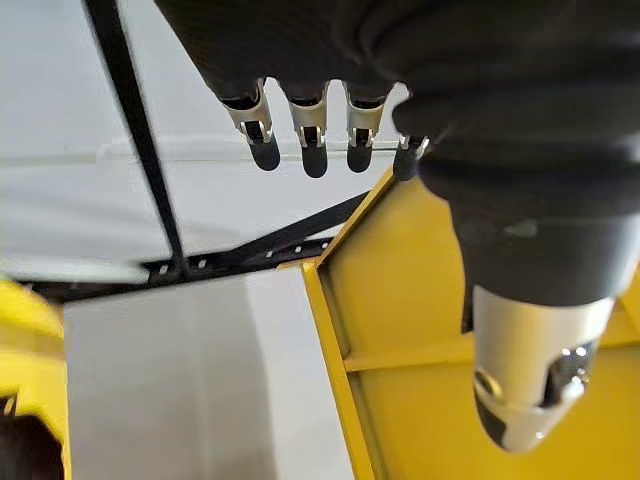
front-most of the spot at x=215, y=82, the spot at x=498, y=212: spot at x=498, y=212
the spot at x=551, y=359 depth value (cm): 6.9
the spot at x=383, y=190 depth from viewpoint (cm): 32.6
